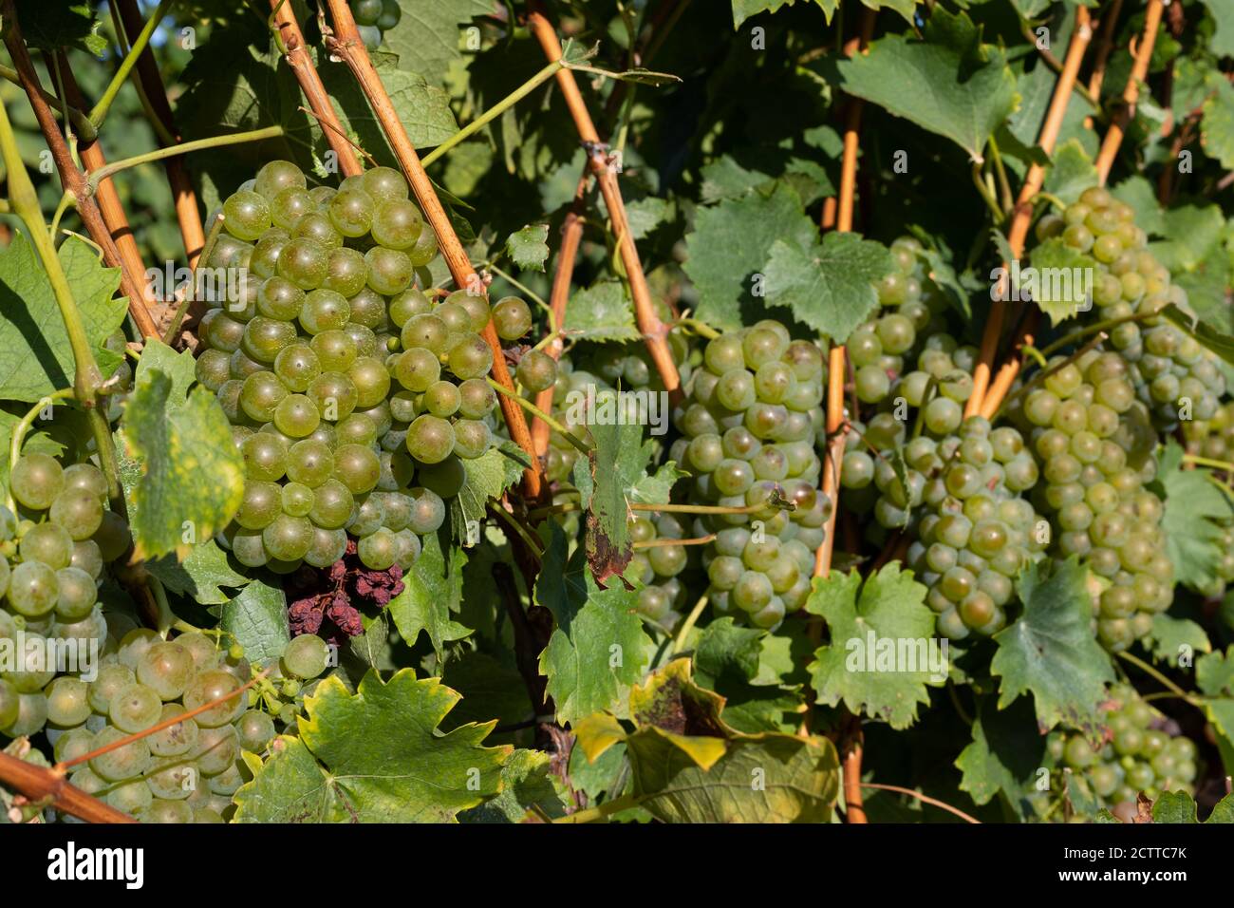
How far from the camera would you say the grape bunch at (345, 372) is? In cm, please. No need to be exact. 52 cm.
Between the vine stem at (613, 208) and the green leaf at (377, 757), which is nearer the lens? The green leaf.
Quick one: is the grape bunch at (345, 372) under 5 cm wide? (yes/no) No.
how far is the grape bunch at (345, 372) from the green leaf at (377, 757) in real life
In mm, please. 120 mm.
